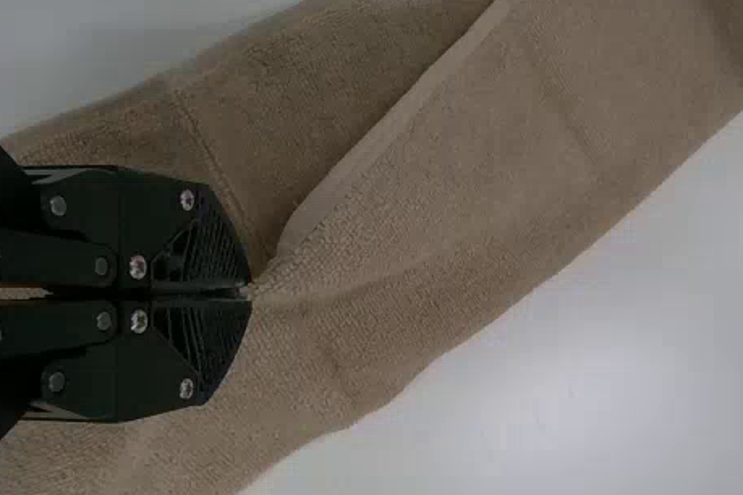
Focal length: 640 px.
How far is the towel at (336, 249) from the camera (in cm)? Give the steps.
True size ≈ 18.1 cm
Endpoints: (198, 58), (421, 367)
Size in pixels = √((421 - 198)² + (367 - 58)²) = 381 px
Distance = focal length × true size / size in pixels = 640 × 18.1 / 381 = 30.4 cm
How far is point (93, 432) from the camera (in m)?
0.263
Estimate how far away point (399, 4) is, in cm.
29.8
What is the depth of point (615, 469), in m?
0.443
